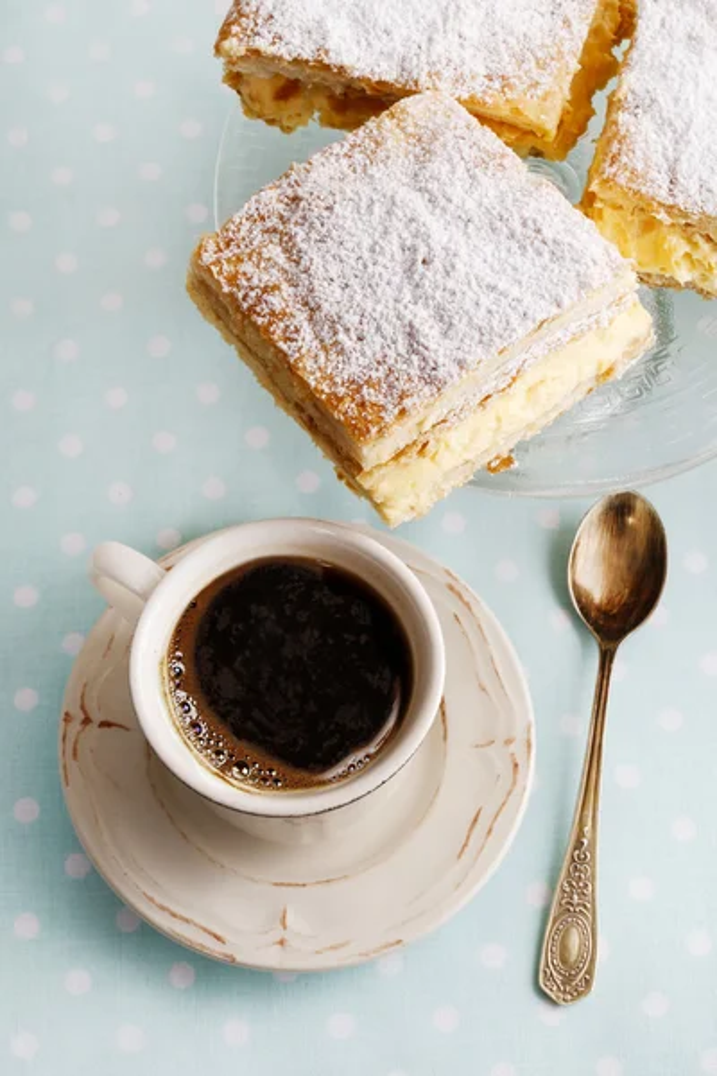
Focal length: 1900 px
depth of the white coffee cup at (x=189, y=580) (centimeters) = 46.4
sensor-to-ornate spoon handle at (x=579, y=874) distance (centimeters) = 50.6
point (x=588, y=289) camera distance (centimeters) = 49.0
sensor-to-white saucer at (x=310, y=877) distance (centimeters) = 48.4
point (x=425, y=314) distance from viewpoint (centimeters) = 48.6
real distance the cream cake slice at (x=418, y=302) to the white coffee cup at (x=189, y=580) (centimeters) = 9.3
